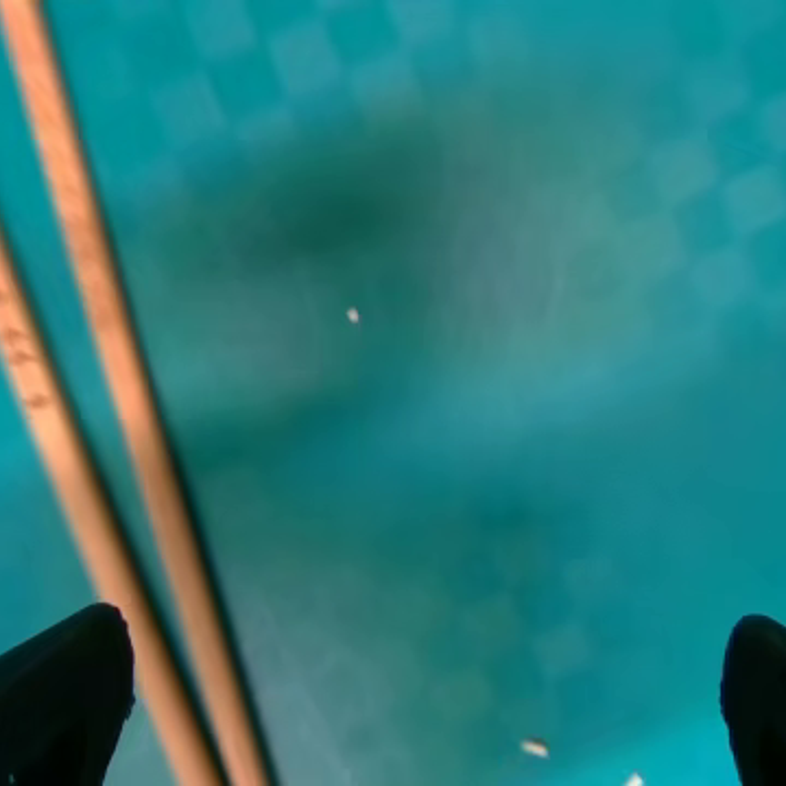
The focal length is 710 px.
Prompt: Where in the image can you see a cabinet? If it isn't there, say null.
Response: null

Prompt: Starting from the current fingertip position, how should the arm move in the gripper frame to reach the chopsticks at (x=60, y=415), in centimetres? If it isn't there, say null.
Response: 7.5 cm left, 0.5 cm up, 5.6 cm forward

